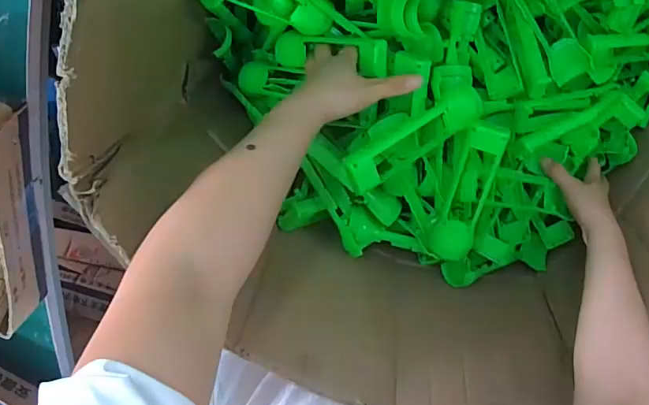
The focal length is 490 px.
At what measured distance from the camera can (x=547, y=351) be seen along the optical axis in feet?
1.659

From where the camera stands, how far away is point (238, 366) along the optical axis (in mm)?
547

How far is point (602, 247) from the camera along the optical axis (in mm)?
438

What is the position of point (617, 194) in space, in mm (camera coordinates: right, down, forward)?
(404, -4, 587)

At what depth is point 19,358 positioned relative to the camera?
494 millimetres

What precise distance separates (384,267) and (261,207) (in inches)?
10.77

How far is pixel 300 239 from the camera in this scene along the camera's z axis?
1.875ft

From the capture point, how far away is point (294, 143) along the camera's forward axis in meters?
0.407

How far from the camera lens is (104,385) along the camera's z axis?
20.5 centimetres

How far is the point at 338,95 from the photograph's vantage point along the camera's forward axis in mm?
440

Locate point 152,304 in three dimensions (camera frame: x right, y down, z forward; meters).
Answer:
(-0.099, 0.060, 0.265)

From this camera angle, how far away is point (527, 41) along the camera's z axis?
1.601ft

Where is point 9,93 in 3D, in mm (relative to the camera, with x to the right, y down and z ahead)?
(-269, -88, 345)
